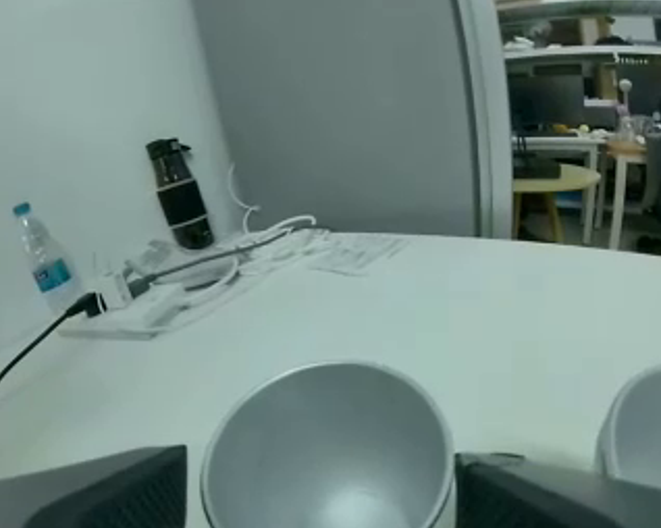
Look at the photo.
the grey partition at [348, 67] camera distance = 19.7 inches
